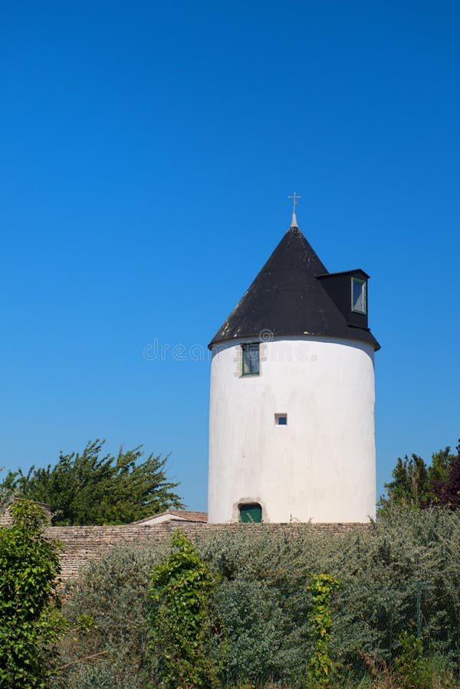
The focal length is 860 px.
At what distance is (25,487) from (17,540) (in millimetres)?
22243

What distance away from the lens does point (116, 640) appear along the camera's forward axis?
40.2 feet

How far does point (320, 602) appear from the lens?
11578 mm

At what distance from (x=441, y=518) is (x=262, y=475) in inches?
355

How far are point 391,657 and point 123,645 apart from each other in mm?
4060

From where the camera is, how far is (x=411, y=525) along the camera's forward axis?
51.2ft

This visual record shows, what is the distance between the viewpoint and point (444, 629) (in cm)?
1346

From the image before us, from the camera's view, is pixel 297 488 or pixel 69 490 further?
pixel 69 490

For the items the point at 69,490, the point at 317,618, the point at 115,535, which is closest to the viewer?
the point at 317,618

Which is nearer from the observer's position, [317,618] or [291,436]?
[317,618]

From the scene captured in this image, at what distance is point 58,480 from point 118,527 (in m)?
12.4

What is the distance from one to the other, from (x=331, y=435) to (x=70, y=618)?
12.4 m

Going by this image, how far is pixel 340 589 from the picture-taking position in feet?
42.2

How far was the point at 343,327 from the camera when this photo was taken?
82.0ft

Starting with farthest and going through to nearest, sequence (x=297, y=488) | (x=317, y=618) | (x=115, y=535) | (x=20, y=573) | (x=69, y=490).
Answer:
(x=69, y=490) > (x=297, y=488) > (x=115, y=535) > (x=317, y=618) > (x=20, y=573)

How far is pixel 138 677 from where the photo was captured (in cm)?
1111

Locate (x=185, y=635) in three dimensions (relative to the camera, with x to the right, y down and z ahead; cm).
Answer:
(-55, 354, 1048)

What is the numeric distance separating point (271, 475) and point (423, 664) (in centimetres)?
1174

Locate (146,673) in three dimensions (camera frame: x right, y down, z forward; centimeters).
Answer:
(-108, 424, 1109)

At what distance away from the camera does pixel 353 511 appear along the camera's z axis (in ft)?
79.0

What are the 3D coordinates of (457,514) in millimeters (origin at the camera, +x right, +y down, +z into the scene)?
(4315, 3238, 16344)

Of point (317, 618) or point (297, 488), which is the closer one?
point (317, 618)

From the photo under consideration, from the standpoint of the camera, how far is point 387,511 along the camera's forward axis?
20219 millimetres
